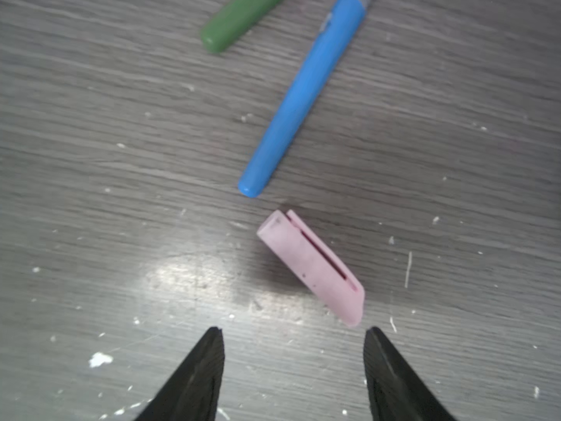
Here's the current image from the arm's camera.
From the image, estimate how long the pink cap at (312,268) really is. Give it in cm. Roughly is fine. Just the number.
6
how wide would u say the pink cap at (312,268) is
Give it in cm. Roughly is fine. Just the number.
2
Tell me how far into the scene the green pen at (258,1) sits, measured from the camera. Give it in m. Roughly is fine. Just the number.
0.10
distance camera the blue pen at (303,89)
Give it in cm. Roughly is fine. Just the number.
10
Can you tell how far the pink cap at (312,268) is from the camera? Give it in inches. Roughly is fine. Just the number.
5
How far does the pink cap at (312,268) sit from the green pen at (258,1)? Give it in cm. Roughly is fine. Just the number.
11
